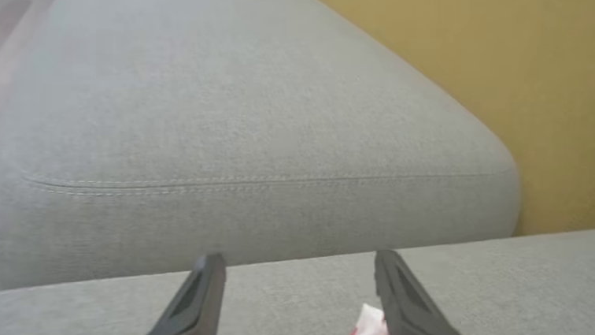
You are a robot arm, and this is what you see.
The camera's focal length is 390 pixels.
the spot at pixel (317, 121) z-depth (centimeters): 37.7
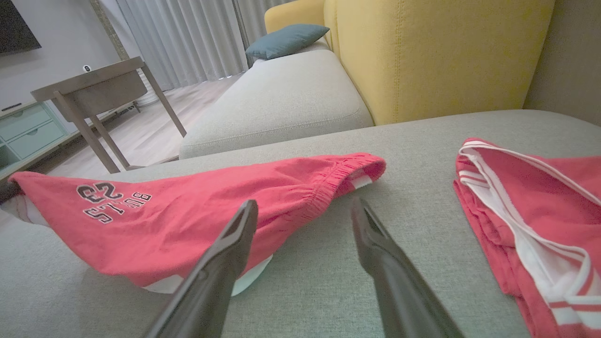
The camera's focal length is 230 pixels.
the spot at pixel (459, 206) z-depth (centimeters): 22.0
